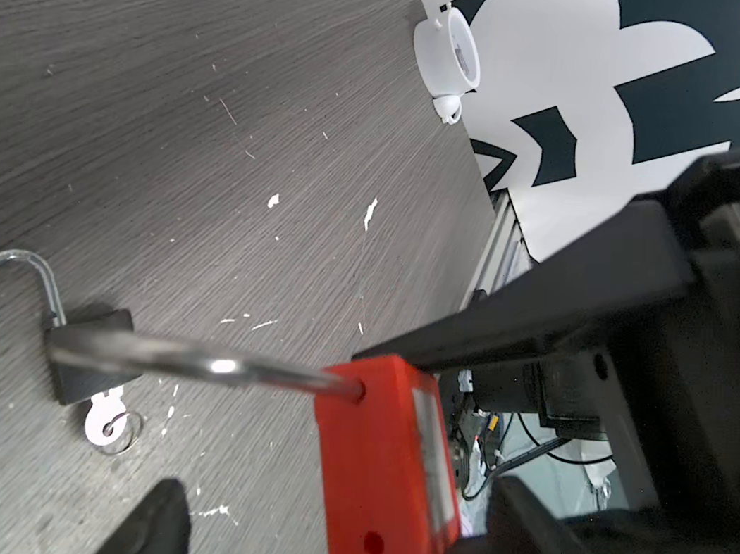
| side offset the red plastic padlock seen at (387, 476) | 0.011 m right |
| range to the red plastic padlock seen at (387, 476) | 0.093 m |
